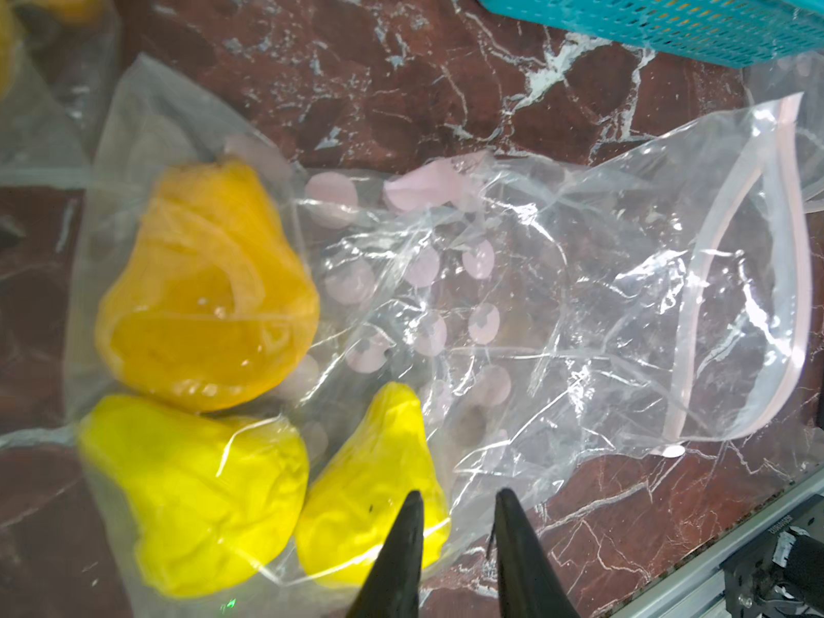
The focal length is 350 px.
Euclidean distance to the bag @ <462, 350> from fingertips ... 13.3 centimeters
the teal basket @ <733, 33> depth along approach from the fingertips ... 24.1 centimeters
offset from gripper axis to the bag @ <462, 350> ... right 0.2 centimeters; down 3.8 centimeters
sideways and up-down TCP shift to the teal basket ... right 19.6 centimeters; up 14.1 centimeters
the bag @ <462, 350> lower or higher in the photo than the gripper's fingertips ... higher
